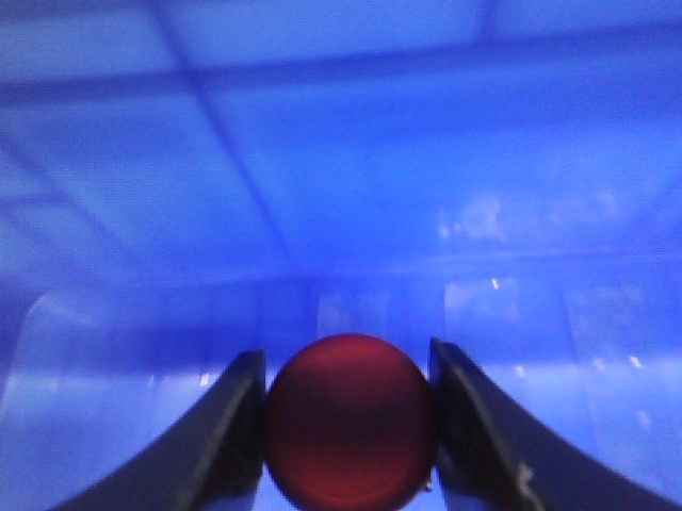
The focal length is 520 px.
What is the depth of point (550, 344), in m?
0.21
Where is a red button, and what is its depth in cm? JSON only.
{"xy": [352, 441], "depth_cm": 10.0}
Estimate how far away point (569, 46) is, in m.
0.11
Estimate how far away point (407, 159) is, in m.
0.14
